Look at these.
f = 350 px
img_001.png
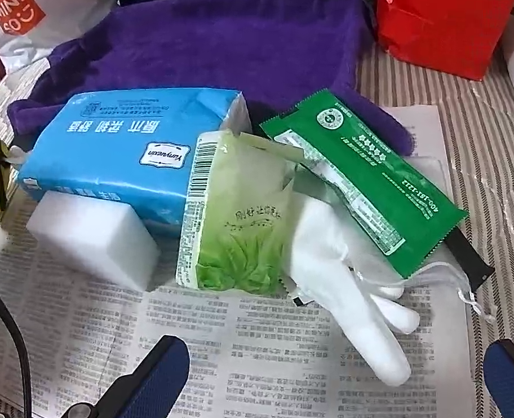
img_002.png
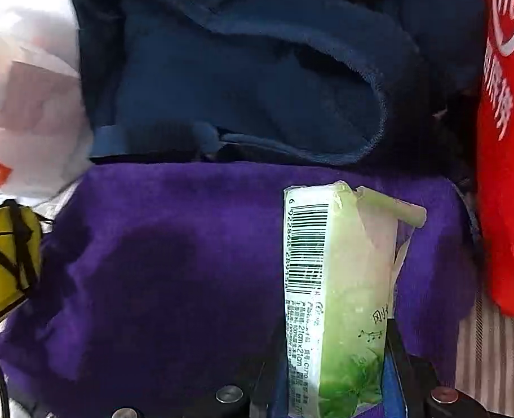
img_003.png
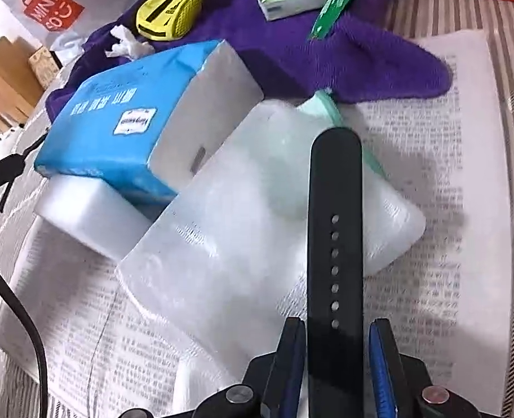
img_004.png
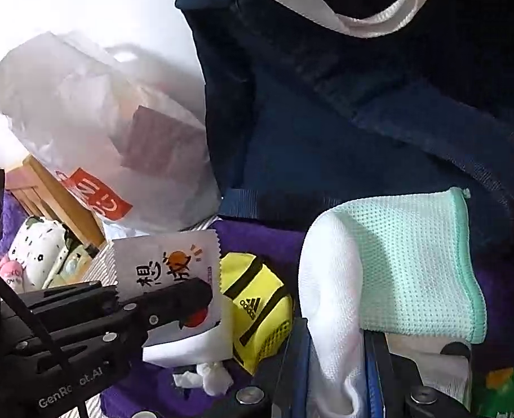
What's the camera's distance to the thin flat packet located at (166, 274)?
The camera is 7.3 inches from the thin flat packet located at (166, 274).
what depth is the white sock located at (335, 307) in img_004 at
3.8 inches or so.
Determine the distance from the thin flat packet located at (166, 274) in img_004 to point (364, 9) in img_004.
approx 7.0 inches
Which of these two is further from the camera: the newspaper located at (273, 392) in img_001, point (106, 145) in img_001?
point (106, 145) in img_001
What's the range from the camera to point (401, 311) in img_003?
4.8 inches or so.
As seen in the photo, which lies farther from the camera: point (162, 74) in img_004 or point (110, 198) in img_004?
point (162, 74) in img_004
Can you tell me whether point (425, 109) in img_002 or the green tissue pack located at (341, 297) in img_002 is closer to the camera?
The green tissue pack located at (341, 297) in img_002.
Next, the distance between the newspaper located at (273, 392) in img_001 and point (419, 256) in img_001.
Straight line: 4.0 inches.
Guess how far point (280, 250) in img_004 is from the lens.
Point (280, 250) in img_004 sits about 12.1 inches away.
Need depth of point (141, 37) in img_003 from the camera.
It's roughly 14.6 inches from the lens.
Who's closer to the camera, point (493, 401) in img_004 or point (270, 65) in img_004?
Closer: point (493, 401) in img_004
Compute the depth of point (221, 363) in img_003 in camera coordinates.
About 4.6 inches from the camera.
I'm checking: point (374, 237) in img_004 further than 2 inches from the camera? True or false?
true
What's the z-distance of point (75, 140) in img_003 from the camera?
Estimated at 7.6 inches.
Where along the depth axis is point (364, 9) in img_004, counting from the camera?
About 6.2 inches from the camera.
